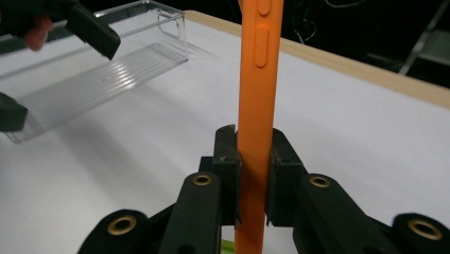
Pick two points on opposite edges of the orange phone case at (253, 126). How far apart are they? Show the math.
Physical span ≈ 1.1 cm
Edge pixels: (238, 126), (272, 127)
Apparent span = √((272 - 238)² + (127 - 126)²) = 34 px
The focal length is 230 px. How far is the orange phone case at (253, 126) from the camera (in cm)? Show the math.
Depth = focal length · physical span / apparent span = 230 · 1.1 / 34 = 7.4 cm
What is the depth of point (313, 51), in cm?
44.5
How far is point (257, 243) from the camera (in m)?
0.091
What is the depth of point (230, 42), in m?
0.420
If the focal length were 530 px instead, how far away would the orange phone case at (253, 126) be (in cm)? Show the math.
Depth = focal length · physical span / apparent span = 530 · 1.1 / 34 = 17.1 cm
